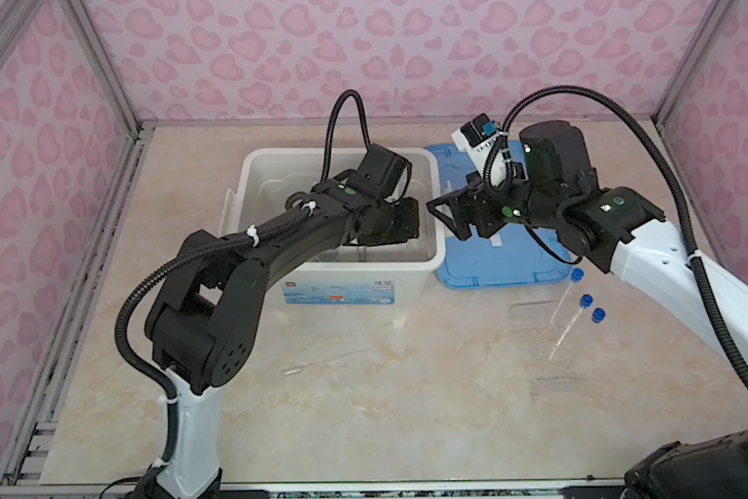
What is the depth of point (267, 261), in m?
0.551
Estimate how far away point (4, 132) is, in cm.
86.0
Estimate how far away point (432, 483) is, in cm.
77.5
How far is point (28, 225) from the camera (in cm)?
92.6
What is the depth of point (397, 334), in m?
0.921
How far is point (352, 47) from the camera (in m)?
1.126
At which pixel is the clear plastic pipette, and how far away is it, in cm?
(292, 370), 88.0 cm
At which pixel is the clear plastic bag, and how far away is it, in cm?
(545, 378), 84.3 cm
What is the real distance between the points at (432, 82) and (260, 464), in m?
0.784
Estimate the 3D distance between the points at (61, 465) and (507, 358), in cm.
68.4
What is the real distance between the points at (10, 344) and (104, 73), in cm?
53.8
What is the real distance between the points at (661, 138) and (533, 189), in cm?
74.9
